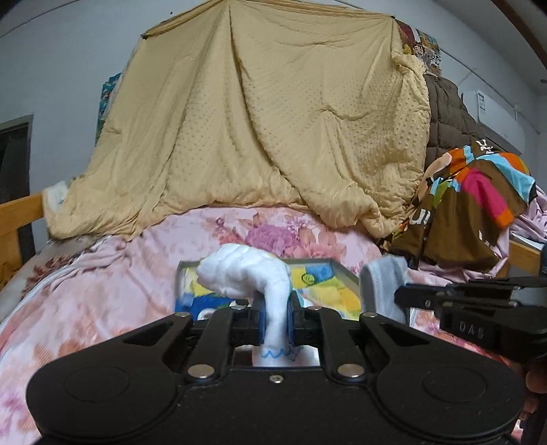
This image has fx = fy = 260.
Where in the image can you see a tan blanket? (274, 137)
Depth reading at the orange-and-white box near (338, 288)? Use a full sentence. No orange-and-white box in view, so I can't say.
